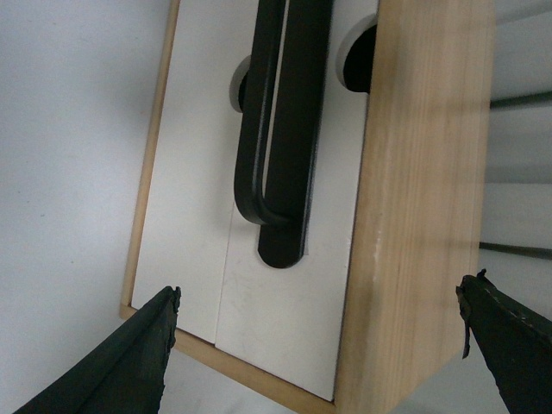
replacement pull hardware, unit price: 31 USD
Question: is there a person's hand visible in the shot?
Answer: No, there's no hand in view.

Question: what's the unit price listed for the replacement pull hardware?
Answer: It's listed at 31 USD.

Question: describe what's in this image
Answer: A wrist-camera view looks at a white panel with wood-colored edging, a long black handle and two round cutouts, with dark gripper fingers at the lower left and right.

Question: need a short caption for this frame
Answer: Gripper facing a white panel with a black handle.

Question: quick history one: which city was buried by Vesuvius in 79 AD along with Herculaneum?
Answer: Pompeii was buried in that eruption.

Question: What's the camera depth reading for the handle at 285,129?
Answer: Approximately 6.6 in

